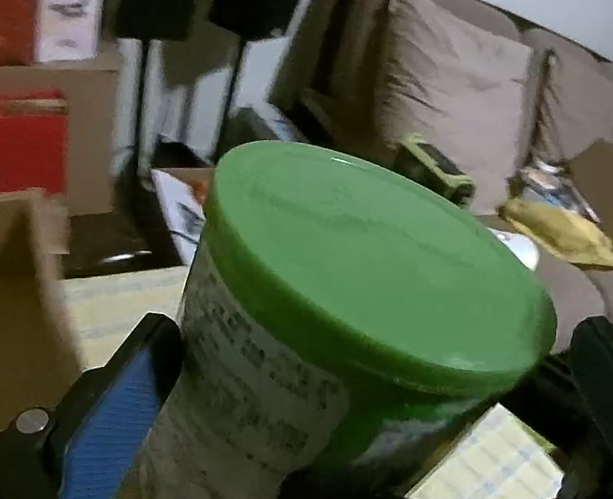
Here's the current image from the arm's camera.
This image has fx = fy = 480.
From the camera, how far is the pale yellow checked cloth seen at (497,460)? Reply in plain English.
Maybe 15.2 inches.
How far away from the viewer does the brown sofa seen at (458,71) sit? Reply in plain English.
About 41.1 inches.
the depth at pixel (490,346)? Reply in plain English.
Pixel (490,346) sits about 3.3 inches away.
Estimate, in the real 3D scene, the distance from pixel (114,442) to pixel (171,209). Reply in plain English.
Close to 27.8 inches.
